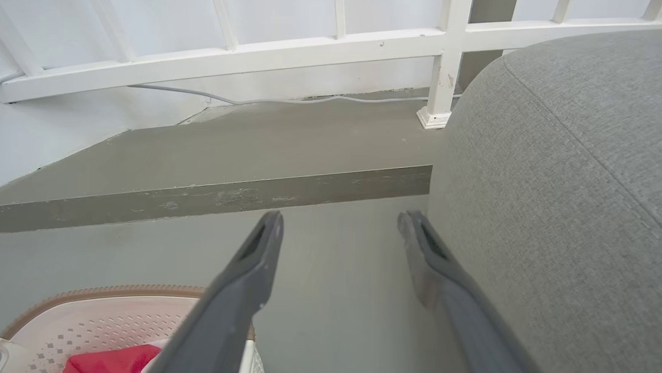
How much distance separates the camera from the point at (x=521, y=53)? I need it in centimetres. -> The depth is 27.0 centimetres.
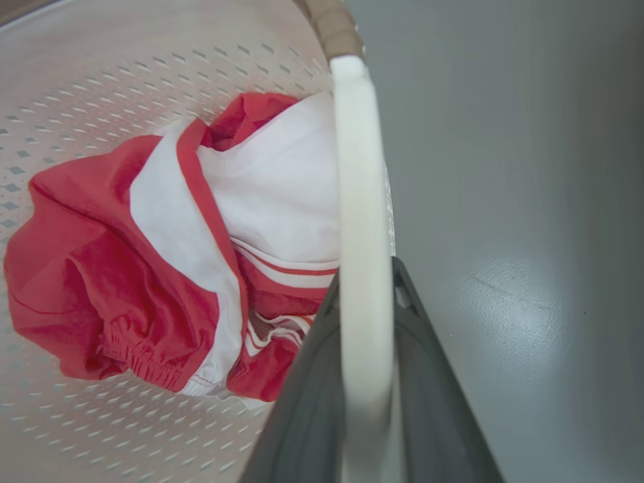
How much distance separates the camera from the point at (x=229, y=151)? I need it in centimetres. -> The depth is 17.7 centimetres.
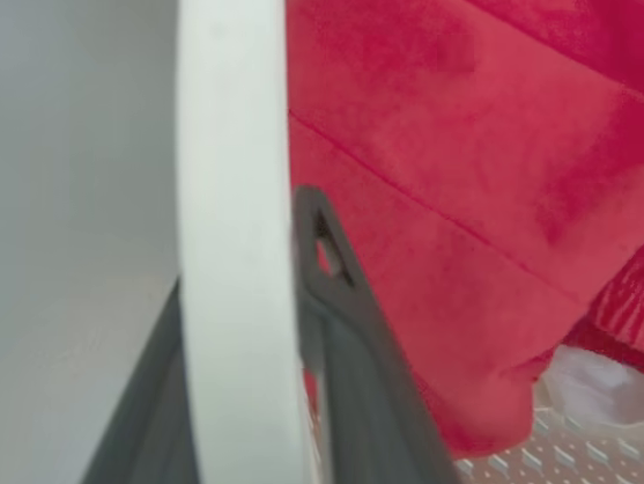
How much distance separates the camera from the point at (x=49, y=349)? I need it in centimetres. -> The depth is 20.6 centimetres.
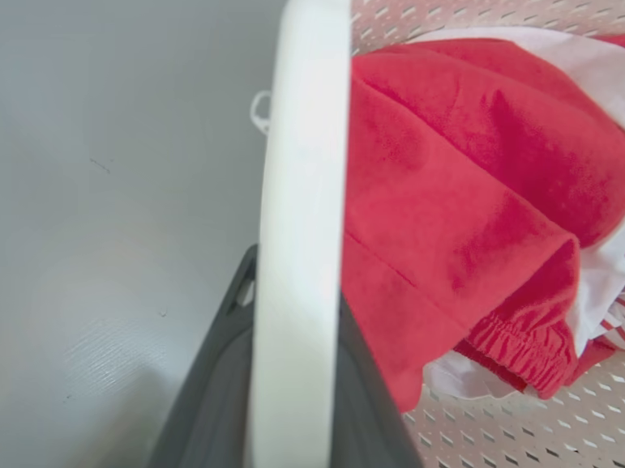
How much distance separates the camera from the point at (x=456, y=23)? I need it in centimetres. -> The depth is 16.0 centimetres.
